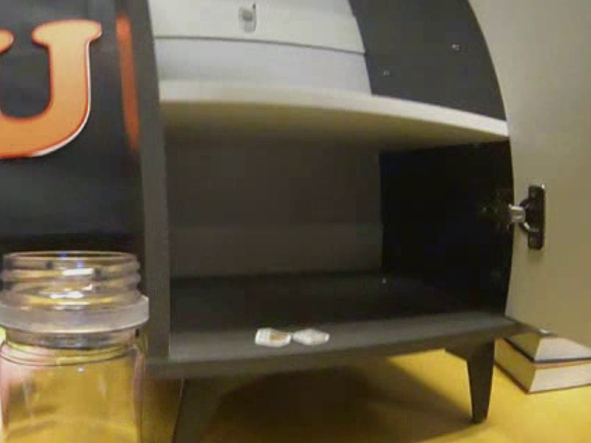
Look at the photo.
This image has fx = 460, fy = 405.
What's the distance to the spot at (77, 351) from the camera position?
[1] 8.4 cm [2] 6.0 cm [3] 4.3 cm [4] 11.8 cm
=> [1]
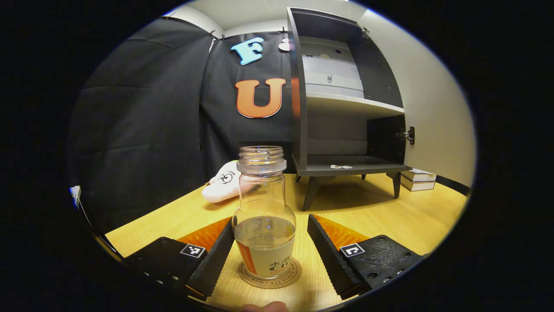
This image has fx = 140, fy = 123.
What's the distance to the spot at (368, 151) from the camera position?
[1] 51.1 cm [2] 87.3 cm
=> [1]
